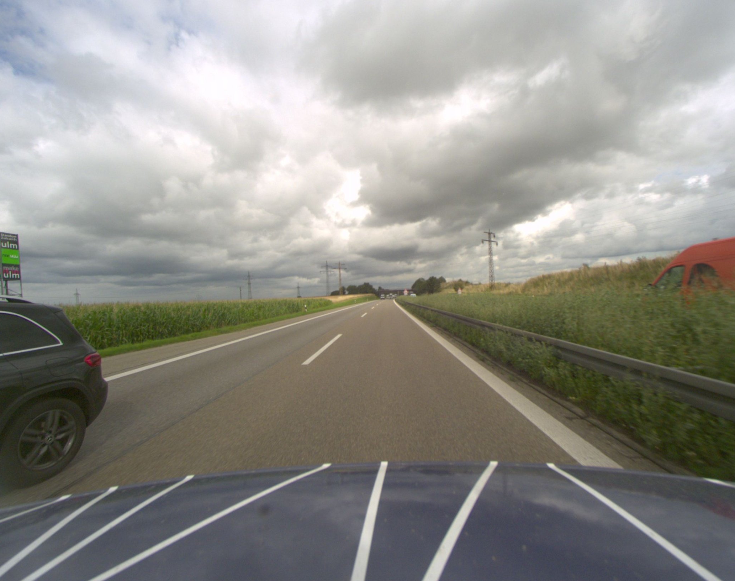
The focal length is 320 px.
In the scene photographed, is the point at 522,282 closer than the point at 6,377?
No

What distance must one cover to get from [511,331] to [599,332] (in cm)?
277

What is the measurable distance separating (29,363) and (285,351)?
7.73 metres

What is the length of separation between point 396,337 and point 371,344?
1.87 metres

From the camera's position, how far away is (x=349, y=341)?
475 inches

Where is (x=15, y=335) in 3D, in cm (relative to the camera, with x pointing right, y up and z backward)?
(-317, -41, -309)

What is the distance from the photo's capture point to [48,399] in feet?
9.97

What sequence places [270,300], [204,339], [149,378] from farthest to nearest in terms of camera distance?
1. [270,300]
2. [204,339]
3. [149,378]

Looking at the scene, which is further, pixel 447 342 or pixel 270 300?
pixel 270 300

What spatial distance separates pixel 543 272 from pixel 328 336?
5512cm

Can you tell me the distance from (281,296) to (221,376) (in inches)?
1571

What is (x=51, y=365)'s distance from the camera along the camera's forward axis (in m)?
3.20

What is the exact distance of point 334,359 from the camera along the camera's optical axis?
8726 mm

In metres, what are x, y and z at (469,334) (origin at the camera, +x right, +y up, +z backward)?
(3.19, -1.38, -9.89)

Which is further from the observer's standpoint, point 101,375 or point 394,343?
point 394,343

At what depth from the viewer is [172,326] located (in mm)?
19587

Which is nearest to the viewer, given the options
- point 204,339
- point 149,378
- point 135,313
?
point 149,378

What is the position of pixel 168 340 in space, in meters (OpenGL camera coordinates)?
(-9.87, -2.50, -16.63)

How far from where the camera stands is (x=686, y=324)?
3.81 meters

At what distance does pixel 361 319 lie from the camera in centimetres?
2341

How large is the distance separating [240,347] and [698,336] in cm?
1177

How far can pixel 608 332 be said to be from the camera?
419 cm

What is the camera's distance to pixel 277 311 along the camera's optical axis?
122 ft
